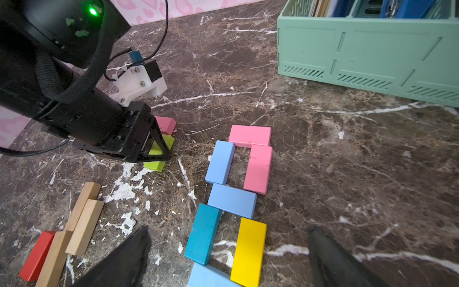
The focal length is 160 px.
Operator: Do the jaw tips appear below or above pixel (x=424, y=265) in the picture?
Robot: Above.
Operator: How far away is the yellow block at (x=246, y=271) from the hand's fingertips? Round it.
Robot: 11 cm.
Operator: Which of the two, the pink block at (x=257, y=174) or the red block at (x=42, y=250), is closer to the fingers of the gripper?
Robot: The pink block.
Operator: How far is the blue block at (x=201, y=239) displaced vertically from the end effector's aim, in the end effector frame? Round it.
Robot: Down 10 cm.
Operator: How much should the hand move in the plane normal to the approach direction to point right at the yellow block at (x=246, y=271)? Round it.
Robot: Right 2 cm; down 10 cm.
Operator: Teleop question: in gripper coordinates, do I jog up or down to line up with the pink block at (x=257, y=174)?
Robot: Down.
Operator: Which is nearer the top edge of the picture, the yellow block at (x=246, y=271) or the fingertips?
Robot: The fingertips.
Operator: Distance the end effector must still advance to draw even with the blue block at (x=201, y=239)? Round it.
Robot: 7 cm.
